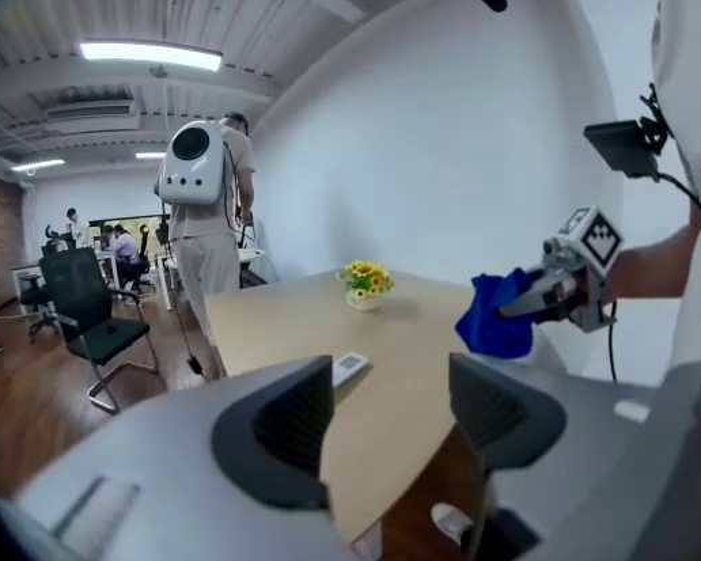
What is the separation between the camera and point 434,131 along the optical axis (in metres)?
0.877

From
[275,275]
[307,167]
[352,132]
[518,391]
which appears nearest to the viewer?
[518,391]

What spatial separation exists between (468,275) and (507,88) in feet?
3.162

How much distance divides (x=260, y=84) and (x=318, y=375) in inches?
132.49

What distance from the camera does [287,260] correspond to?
2.444 metres

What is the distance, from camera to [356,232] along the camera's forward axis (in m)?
1.481

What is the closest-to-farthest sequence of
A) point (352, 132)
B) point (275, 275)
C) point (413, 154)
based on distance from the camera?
point (413, 154) < point (352, 132) < point (275, 275)

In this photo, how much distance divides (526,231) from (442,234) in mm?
420

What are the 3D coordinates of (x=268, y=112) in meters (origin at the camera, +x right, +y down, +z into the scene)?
(-1.302, -2.425, 2.386)

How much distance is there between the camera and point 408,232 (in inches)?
45.41

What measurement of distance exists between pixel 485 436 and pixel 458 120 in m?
1.224

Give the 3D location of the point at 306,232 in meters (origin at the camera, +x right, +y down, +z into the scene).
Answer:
(-0.447, -0.469, 2.011)

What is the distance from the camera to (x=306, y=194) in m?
1.905

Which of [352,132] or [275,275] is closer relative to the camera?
[352,132]

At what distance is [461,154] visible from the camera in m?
0.811

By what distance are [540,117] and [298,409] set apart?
118.2cm

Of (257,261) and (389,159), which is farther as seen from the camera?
(257,261)

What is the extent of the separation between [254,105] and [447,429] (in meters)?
4.135

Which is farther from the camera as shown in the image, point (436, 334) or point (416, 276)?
point (416, 276)

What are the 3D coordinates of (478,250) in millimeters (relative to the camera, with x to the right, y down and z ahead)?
(622, -137, 871)

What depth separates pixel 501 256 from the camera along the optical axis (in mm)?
794

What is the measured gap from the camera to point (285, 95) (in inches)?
77.76

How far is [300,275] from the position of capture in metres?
2.247
